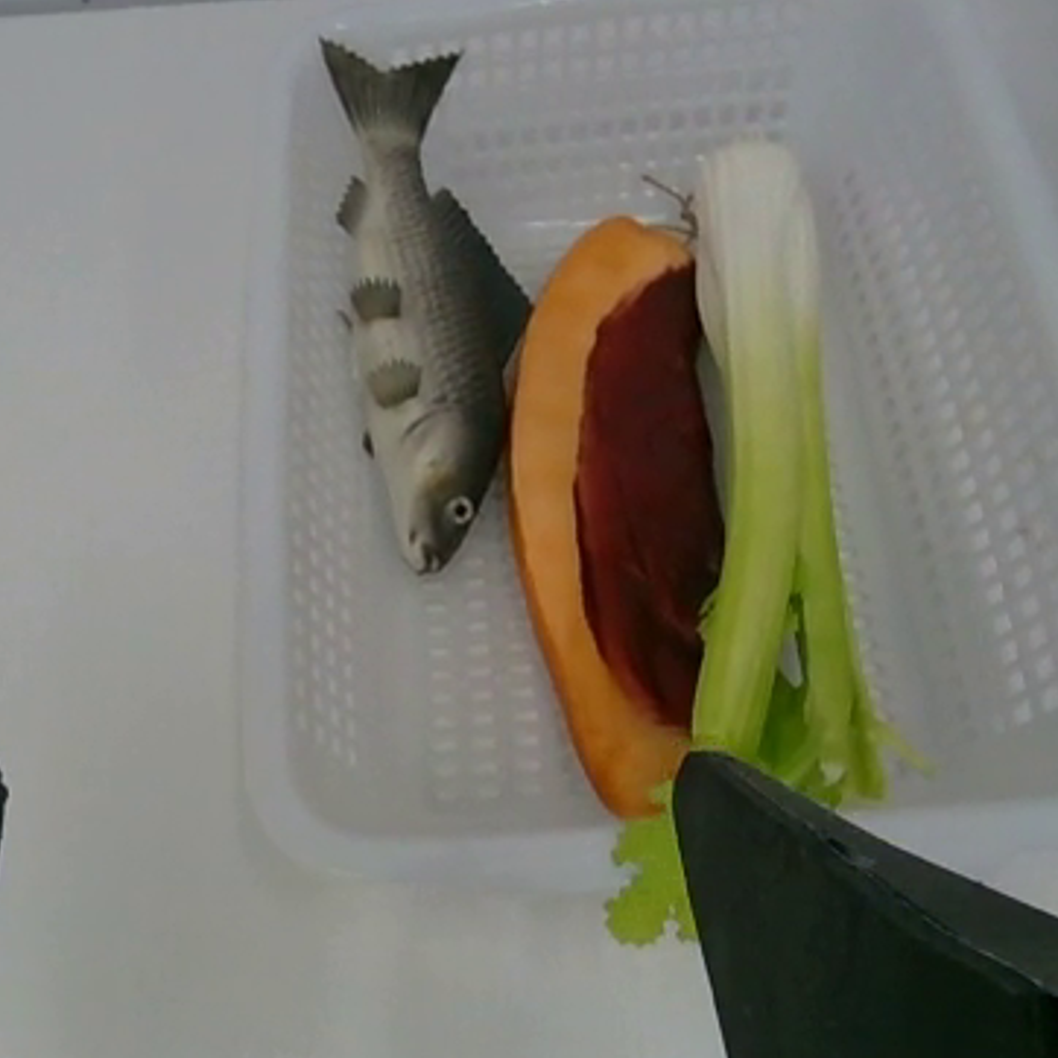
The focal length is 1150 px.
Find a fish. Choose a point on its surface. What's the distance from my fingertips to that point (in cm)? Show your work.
Where the fingertips would meet: pixel (333, 770), depth ≈ 14.9 cm
Fish: pixel (436, 311), depth ≈ 43.7 cm
Ahead = object depth - fingertip depth = 43.7 - 14.9 = 28.8 cm
Right of the fingertips ≈ 3.2 cm
Down from the fingertips ≈ -13.6 cm
Straight-line distance = sqrt(ahead^2 + right^2 + down^2) = sqrt(28.8^2 + 3.2^2 + (-13.6)^2) = 32.0 cm
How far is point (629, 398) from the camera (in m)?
0.448
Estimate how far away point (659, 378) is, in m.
0.454
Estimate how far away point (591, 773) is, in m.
0.392
